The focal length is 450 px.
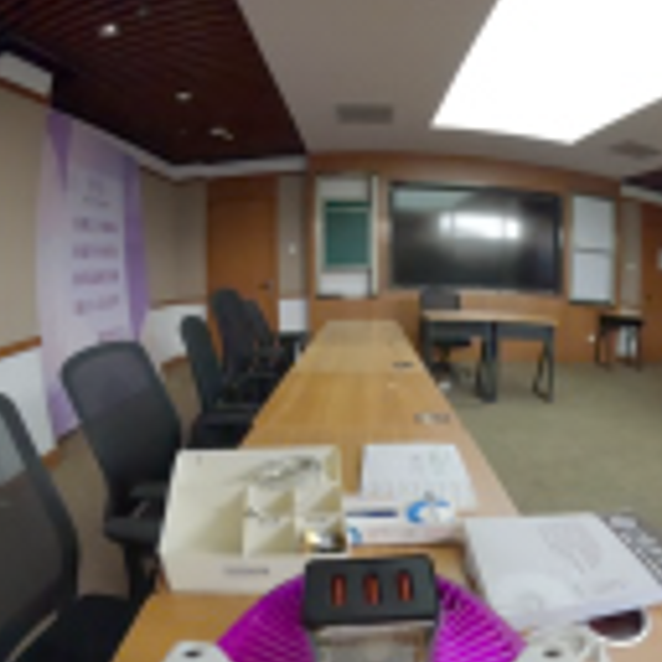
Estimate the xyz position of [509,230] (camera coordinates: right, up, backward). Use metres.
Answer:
(2.226, 1.353, -5.385)

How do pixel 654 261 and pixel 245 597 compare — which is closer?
pixel 245 597

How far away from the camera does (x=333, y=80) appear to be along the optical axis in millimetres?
3085

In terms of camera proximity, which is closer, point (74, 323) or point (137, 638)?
point (137, 638)

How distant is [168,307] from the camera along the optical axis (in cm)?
528.8

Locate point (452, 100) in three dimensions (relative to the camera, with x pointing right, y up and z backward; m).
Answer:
(0.953, 1.979, -3.361)

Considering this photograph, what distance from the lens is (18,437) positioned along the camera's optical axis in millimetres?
774

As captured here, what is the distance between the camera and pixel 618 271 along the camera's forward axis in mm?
5419

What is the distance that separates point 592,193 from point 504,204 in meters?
1.34

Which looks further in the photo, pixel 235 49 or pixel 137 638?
pixel 235 49

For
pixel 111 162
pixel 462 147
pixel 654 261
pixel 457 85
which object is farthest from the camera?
pixel 654 261

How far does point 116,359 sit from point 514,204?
17.412 ft

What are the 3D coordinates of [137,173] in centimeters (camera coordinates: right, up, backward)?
(-205.5, 172.6, -427.0)

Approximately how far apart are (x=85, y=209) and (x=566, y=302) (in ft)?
18.54

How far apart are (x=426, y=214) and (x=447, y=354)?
188.9 centimetres

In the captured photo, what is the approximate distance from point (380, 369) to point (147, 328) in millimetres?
3795

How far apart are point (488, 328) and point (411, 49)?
94.07 inches

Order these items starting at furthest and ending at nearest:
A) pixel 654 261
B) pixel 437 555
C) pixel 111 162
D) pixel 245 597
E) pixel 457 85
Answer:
pixel 654 261 > pixel 111 162 > pixel 457 85 > pixel 437 555 > pixel 245 597

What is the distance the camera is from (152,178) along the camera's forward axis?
4766 mm

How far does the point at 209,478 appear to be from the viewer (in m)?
0.55

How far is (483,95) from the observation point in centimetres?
313.5

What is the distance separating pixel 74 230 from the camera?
10.395 ft

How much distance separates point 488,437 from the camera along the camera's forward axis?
2.93 meters
